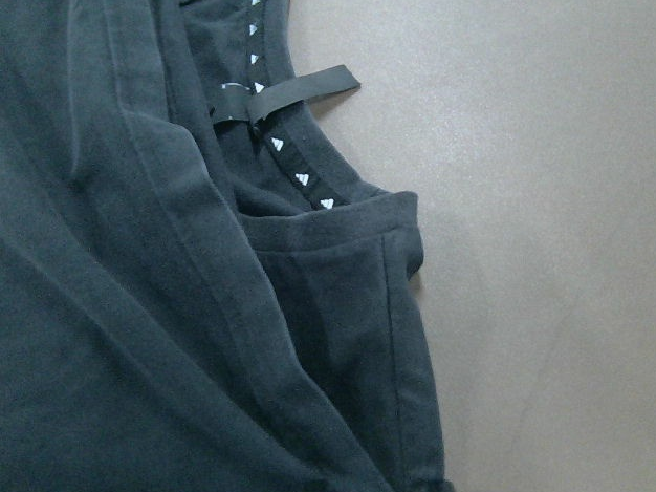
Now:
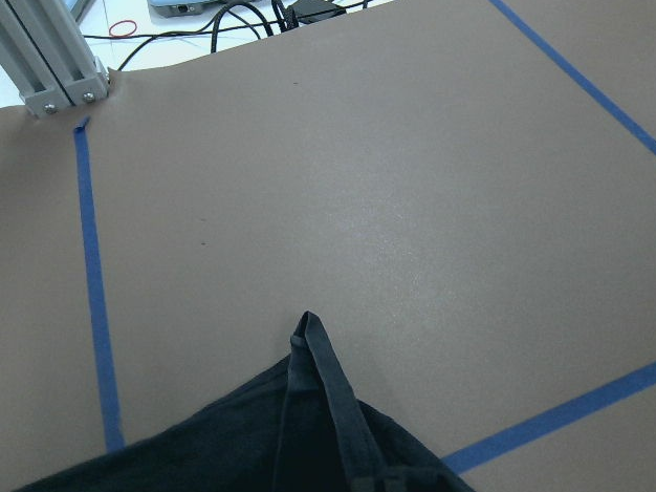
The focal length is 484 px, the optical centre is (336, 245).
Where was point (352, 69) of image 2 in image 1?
out of view
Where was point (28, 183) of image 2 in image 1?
out of view
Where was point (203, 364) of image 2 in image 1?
out of view
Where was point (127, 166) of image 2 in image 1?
out of view
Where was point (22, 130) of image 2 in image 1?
out of view
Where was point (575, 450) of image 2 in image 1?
out of view
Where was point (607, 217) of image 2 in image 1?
out of view
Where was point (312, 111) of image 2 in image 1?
out of view
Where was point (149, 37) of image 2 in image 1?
out of view
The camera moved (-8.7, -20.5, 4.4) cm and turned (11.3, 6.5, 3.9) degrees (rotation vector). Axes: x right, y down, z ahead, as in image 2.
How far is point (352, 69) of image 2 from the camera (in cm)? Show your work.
Match in image 1: out of view, so can't triangulate
Depth ≈ 42.7 cm
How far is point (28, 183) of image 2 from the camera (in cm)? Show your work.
Match in image 1: out of view, so can't triangulate
Depth ≈ 37.9 cm
